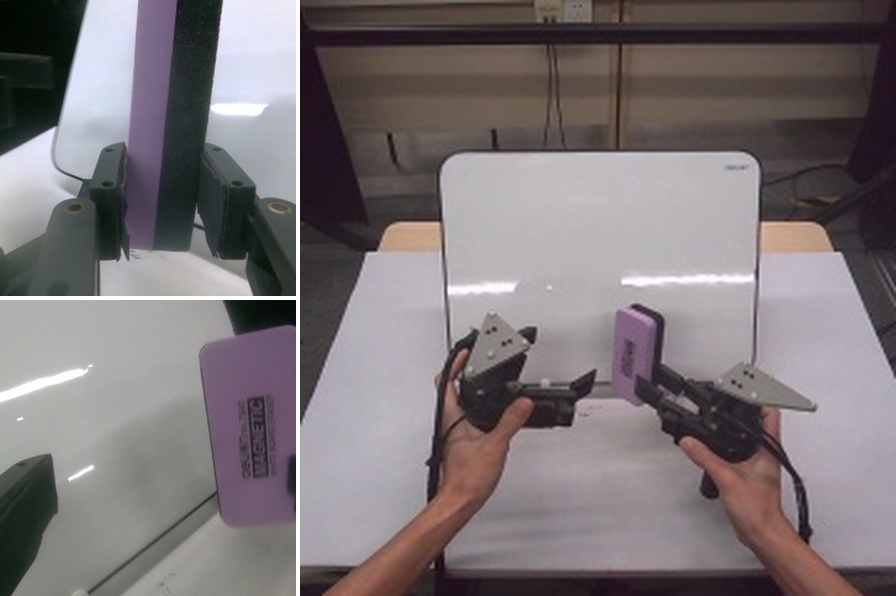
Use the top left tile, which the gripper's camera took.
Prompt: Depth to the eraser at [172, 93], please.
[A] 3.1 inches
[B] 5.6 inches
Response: A

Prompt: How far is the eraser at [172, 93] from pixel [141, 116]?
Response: 0.4 inches.

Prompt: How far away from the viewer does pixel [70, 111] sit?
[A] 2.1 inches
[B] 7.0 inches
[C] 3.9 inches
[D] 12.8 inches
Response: D

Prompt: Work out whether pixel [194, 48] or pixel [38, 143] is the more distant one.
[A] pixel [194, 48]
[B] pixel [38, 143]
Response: B

